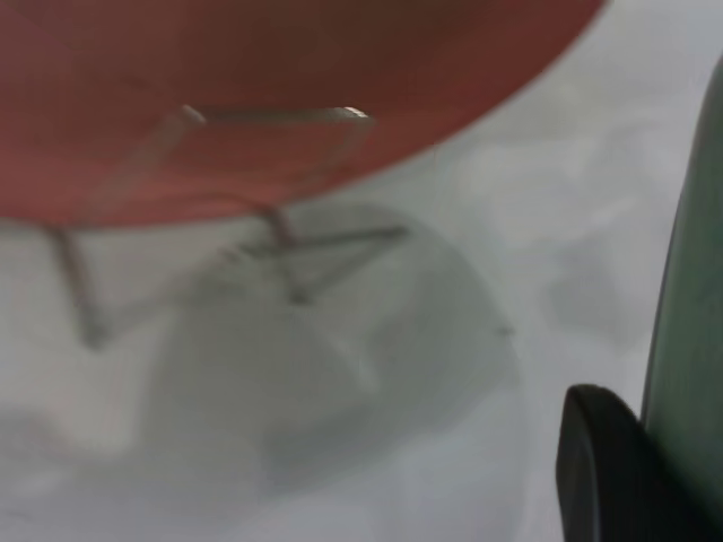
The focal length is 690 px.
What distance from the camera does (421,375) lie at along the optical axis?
0.770ft

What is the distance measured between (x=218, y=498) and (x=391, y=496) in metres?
0.06

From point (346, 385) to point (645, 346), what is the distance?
0.437 feet

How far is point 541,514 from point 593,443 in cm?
15.9

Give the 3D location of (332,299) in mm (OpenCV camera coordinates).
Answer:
(-12, 7, 224)

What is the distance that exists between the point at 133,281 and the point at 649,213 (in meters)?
0.21

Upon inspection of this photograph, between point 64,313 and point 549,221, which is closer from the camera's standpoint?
point 64,313

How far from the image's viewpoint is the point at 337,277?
226mm

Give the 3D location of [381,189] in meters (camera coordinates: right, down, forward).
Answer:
(0.004, -0.031, 0.237)

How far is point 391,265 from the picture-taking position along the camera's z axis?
0.23 meters

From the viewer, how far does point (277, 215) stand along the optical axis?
222mm

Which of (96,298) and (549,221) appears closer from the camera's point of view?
(96,298)

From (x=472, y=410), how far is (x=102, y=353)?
12.3cm

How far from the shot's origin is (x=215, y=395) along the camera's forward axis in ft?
0.67

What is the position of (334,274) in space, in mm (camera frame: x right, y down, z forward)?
(-11, -1, 226)

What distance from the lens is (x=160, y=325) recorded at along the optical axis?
200 mm

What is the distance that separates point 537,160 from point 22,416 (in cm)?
19.7

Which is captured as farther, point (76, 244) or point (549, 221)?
point (549, 221)

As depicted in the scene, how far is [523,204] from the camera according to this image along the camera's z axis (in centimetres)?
26.5

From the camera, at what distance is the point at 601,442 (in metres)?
0.10

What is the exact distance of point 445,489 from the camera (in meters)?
0.23
